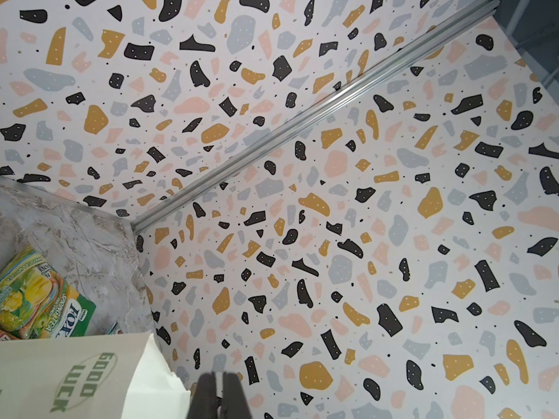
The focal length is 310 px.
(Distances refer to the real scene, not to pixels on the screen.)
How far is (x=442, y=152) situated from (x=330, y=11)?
0.358 m

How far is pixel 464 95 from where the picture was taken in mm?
731

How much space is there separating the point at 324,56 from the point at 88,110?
17.98 inches

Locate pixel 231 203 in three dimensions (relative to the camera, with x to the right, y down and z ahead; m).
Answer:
(-0.128, -0.012, 0.784)

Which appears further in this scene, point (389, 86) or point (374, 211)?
point (389, 86)

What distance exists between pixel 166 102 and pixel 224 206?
0.311m

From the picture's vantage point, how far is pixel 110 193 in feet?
2.173

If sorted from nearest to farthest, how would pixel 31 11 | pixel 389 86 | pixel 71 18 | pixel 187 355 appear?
pixel 31 11 < pixel 71 18 < pixel 187 355 < pixel 389 86

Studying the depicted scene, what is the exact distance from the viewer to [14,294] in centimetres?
36.9

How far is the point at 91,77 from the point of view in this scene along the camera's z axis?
427mm

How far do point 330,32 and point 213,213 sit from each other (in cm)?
45.2

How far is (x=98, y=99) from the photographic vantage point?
462mm

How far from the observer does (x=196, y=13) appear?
0.436 m

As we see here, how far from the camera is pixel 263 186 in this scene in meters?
0.776

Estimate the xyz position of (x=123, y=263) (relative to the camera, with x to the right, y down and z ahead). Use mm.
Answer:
(-365, 119, 667)

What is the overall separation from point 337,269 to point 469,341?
0.828 ft

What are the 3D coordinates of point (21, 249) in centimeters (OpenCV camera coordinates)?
(-42.3, 6.1, 43.8)

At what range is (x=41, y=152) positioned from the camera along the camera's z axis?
18.96 inches

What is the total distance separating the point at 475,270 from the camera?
65.7cm

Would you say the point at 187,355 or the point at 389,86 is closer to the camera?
the point at 187,355

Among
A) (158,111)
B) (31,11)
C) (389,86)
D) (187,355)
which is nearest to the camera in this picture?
(31,11)

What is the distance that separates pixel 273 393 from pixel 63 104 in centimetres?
66.1

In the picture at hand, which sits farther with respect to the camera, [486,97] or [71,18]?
[486,97]
